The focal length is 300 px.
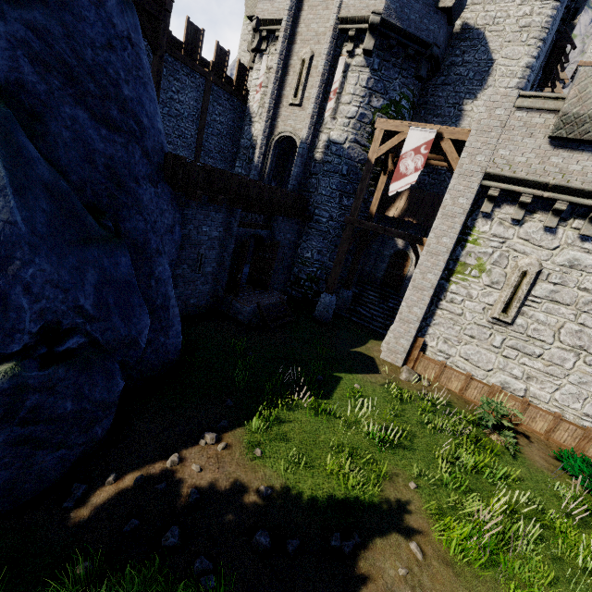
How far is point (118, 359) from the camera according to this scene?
645 centimetres

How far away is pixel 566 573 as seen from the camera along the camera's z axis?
6246mm

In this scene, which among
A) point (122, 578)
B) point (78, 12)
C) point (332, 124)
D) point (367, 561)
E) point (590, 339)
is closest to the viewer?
point (122, 578)

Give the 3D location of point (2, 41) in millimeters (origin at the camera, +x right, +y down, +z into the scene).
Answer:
(-5496, -4769, 5539)

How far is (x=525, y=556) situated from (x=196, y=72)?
22386 mm

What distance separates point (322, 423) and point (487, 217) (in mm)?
9597

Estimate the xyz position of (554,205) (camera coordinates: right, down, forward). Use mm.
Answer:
(8625, -3009, 9875)

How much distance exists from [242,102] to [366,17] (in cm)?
854

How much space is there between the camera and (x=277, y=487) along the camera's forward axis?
613 centimetres

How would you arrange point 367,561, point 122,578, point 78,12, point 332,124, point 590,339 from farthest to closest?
point 332,124 → point 590,339 → point 78,12 → point 367,561 → point 122,578

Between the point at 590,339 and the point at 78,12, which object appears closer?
the point at 78,12

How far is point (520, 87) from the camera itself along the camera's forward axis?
14828 mm

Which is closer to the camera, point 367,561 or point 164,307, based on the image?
point 367,561

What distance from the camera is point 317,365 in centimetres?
1059

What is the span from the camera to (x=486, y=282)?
37.4 ft

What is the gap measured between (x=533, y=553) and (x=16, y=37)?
14.4 meters

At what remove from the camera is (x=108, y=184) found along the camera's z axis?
7.11 meters

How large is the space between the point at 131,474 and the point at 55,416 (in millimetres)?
1734

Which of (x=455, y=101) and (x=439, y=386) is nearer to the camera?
(x=439, y=386)

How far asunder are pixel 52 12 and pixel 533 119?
13415 mm

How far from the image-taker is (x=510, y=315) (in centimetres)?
1106

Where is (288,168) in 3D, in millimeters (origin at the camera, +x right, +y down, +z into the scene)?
(-520, -8412, 19578)

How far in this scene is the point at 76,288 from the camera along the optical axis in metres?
5.46
